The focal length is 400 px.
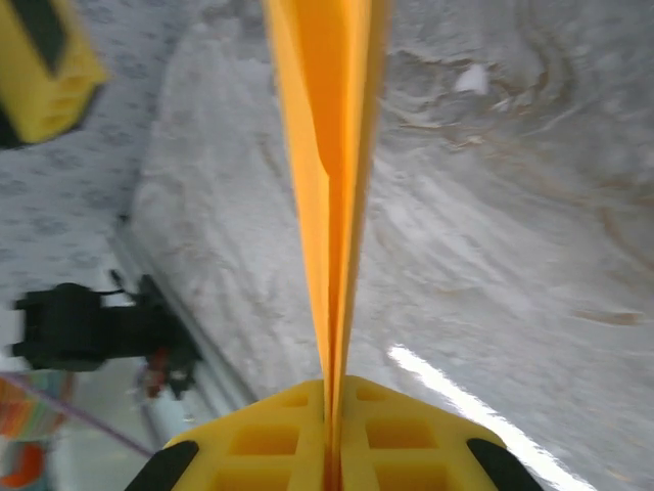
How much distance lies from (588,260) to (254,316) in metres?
0.275

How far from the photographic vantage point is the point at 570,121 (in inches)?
7.73

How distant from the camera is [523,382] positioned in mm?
199

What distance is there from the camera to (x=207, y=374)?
42.6cm

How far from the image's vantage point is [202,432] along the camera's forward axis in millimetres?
67

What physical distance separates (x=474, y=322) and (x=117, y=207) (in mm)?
689

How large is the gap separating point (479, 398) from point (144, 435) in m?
0.476

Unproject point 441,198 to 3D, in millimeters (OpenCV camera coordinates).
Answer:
(70, -29, 244)

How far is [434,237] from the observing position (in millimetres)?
245

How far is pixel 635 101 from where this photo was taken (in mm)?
178

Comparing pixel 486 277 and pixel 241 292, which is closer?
pixel 486 277

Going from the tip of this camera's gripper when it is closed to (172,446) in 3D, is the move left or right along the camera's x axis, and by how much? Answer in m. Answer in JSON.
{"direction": "left", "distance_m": 0.026}

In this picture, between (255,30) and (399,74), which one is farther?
(255,30)

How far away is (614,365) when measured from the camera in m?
0.173

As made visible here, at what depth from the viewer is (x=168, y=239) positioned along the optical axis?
1.762ft

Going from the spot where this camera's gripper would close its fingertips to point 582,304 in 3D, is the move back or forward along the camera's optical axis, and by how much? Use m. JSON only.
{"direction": "forward", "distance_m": 0.091}

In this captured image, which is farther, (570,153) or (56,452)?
(56,452)

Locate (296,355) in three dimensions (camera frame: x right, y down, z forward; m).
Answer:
(-0.026, 0.089, 0.325)

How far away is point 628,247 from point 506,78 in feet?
0.365

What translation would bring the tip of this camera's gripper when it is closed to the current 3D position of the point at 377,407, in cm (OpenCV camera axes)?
(0.8, -0.5, -1.9)

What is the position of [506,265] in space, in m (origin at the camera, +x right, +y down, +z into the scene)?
(0.095, 0.010, 0.212)

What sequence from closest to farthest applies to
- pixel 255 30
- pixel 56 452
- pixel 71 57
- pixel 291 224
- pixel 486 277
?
pixel 71 57 → pixel 486 277 → pixel 291 224 → pixel 255 30 → pixel 56 452

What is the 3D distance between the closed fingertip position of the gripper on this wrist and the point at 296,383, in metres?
0.242

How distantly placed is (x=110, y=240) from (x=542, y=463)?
741 millimetres

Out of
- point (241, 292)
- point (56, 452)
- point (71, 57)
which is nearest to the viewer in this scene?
point (71, 57)

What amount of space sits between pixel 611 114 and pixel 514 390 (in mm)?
141

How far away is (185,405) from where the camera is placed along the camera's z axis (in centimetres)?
44.9
